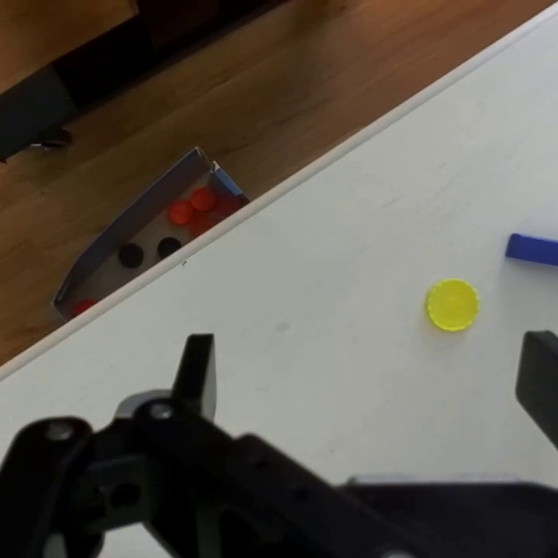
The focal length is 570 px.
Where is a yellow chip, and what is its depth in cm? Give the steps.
Pixel: (451, 299)
Edge pixels: (425, 304), (479, 304)
Size in the image = 479 - 425 = 54 px
True size: about 3.2 cm
Depth = focal length * true size / size in the image = 570 * 3.2 / 54 = 33.8 cm
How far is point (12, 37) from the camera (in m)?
0.944
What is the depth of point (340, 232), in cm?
33.6
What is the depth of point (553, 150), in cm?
34.0
